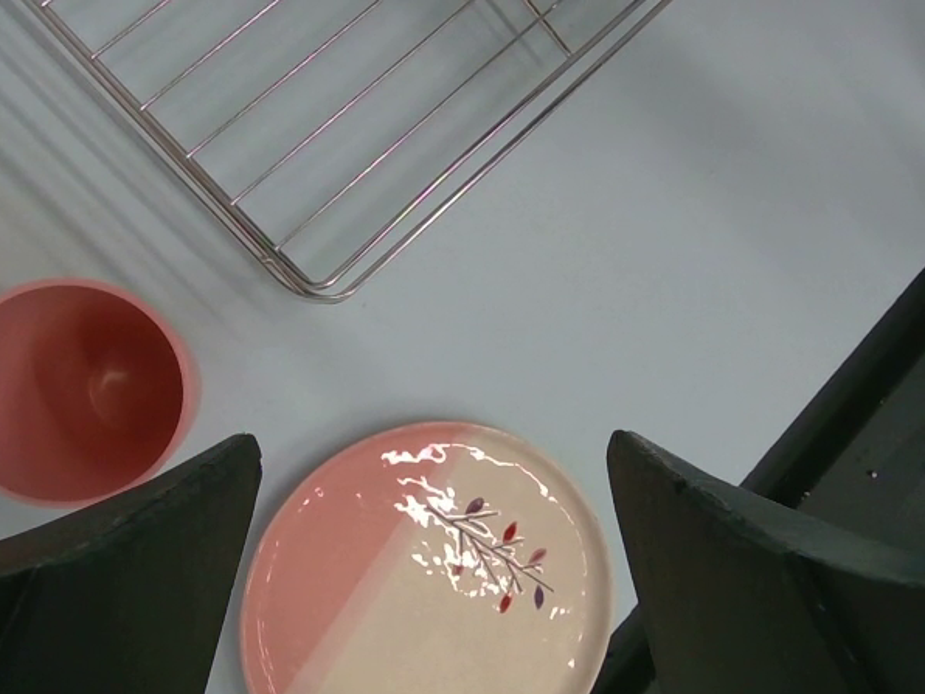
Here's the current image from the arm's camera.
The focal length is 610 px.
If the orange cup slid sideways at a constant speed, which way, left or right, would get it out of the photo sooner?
left
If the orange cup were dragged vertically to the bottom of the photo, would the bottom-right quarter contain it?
no
